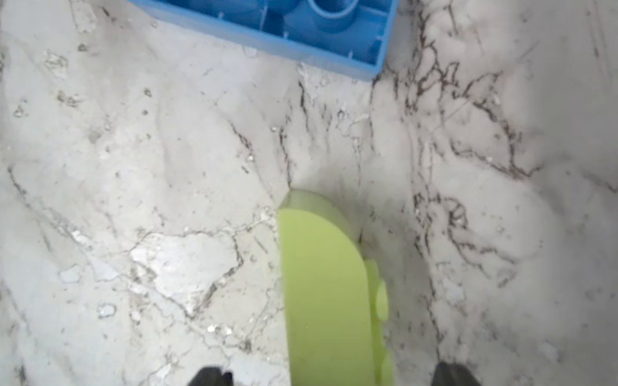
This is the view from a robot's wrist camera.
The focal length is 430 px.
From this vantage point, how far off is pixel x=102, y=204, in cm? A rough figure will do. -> 13 centimeters
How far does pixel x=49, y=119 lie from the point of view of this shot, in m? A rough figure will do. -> 0.13 meters
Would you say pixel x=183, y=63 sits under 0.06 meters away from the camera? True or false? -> False
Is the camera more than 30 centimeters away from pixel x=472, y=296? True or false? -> False
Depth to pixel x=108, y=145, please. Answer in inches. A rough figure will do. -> 5 inches
